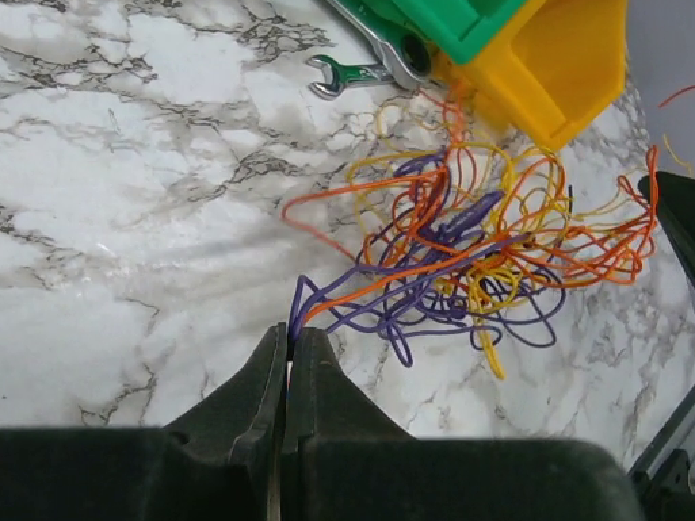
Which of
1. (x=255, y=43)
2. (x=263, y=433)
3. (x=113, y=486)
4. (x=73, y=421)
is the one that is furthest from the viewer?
(x=255, y=43)

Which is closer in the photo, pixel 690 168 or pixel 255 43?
pixel 255 43

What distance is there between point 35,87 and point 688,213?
0.358 m

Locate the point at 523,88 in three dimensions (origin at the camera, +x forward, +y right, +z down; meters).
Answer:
(0.372, 0.120, -0.118)

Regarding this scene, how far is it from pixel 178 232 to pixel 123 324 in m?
0.046

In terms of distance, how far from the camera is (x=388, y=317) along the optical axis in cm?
29.9

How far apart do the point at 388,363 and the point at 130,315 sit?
0.485 ft

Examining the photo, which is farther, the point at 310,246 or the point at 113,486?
the point at 310,246

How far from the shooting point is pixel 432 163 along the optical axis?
0.360m

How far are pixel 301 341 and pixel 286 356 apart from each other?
0.012 metres

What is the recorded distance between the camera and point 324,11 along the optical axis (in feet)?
1.032

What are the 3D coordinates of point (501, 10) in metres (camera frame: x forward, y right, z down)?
(0.325, 0.092, -0.150)

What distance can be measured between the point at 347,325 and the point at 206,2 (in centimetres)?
17.7

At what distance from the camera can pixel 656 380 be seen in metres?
0.574

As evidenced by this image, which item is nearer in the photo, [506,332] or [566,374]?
[506,332]

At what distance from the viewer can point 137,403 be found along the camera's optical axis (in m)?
0.200

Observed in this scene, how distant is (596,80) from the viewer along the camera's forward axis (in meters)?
0.406

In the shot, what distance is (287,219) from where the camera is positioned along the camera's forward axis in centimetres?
26.8

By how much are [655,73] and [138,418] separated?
2.503 ft

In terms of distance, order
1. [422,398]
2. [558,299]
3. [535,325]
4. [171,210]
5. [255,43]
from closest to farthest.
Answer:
[171,210], [255,43], [422,398], [535,325], [558,299]

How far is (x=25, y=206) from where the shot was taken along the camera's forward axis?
0.608 ft

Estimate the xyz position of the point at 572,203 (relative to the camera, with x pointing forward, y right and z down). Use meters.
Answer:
(0.503, 0.208, -0.053)

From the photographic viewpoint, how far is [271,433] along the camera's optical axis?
0.077m
